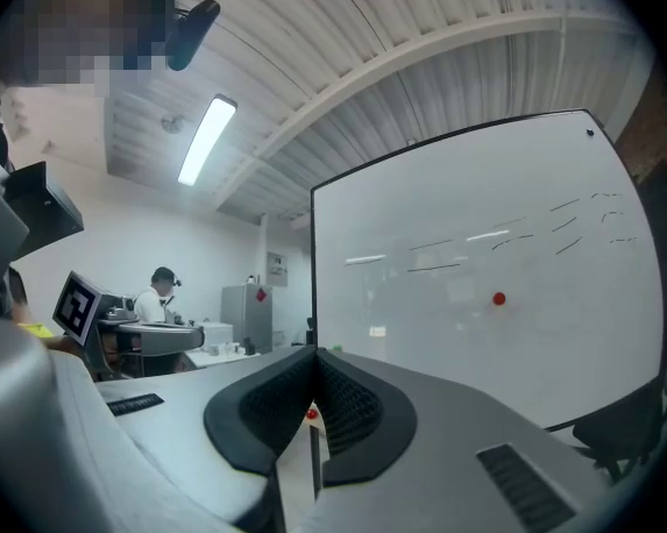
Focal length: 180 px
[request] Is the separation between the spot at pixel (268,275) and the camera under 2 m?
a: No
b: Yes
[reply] a
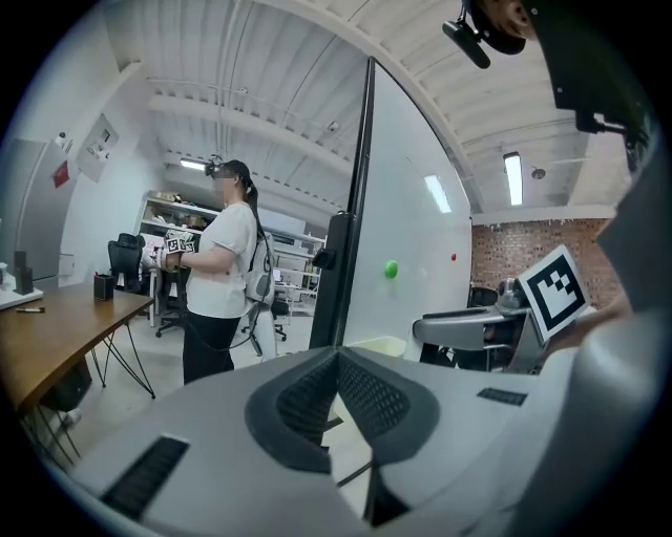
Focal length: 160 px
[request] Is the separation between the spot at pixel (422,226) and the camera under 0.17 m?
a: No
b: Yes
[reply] a
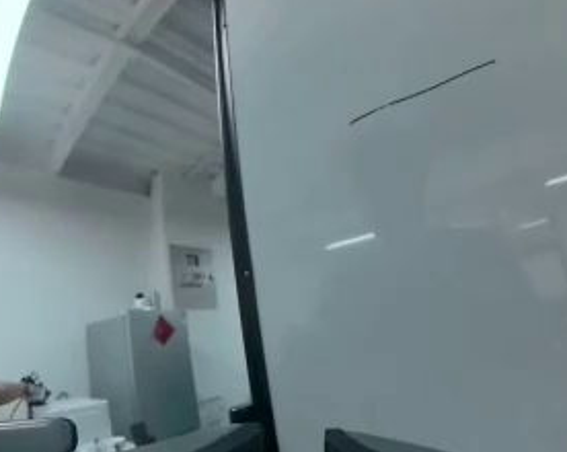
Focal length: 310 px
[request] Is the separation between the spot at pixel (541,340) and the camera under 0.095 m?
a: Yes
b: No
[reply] b
